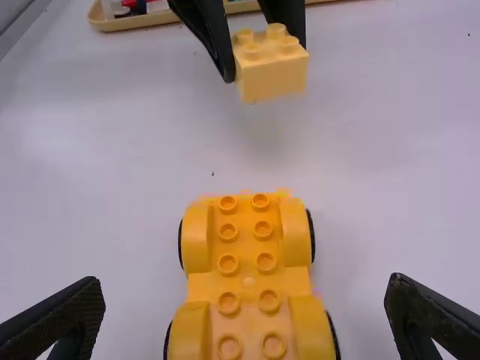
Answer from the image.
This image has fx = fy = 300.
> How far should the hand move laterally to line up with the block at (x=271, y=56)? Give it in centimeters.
1.3 cm to the right
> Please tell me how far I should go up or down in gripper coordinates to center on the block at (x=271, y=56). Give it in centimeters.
6.7 cm up
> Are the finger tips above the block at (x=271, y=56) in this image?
no
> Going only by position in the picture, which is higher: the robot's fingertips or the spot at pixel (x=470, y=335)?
the robot's fingertips
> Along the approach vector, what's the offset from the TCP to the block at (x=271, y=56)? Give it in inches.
2.9 in
